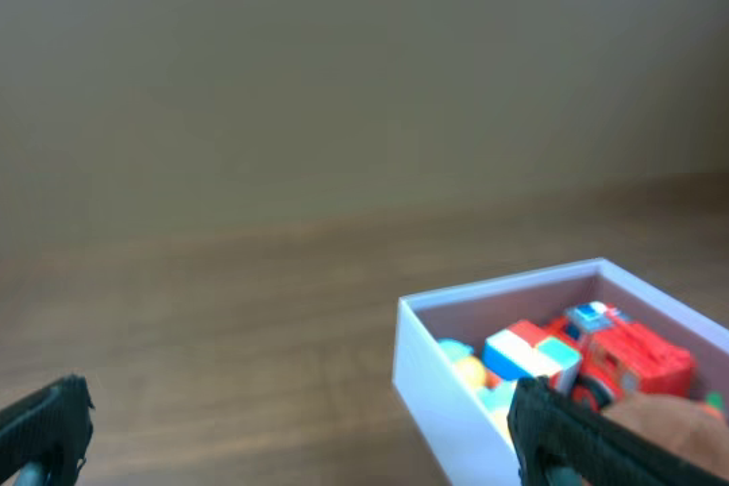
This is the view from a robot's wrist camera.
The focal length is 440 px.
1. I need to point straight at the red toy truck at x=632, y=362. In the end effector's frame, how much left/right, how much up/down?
Right: 227 millimeters, then down: 132 millimeters.
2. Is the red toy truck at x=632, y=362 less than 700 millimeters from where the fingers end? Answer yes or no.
Yes.
